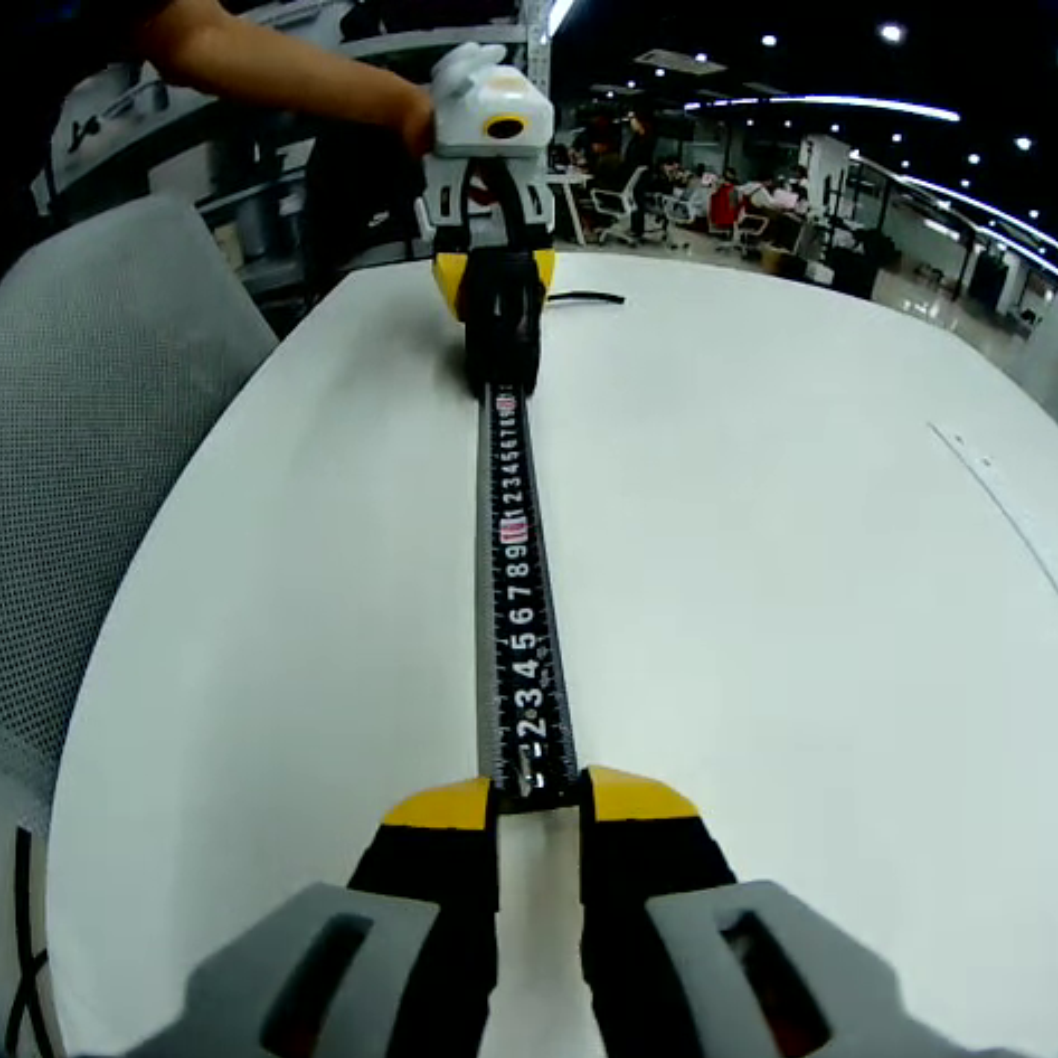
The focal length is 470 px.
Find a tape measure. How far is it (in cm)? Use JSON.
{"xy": [524, 721], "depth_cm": 12.9}
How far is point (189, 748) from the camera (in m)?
0.126
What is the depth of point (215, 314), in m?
0.293
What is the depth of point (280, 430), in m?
0.256
